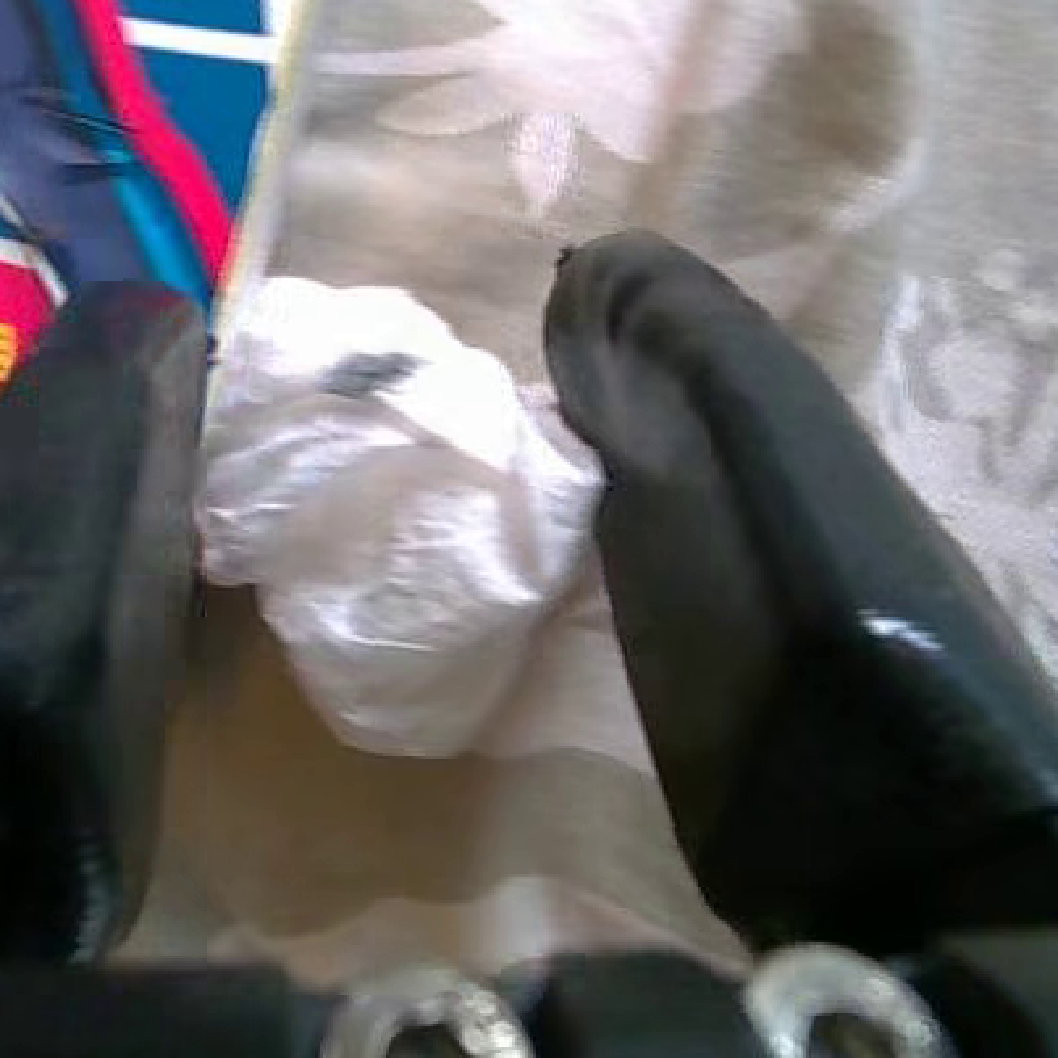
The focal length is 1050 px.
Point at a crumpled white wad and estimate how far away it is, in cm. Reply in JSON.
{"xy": [392, 505], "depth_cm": 9.7}
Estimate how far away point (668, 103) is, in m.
0.120
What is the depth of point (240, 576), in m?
0.103
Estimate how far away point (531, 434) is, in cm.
10.2
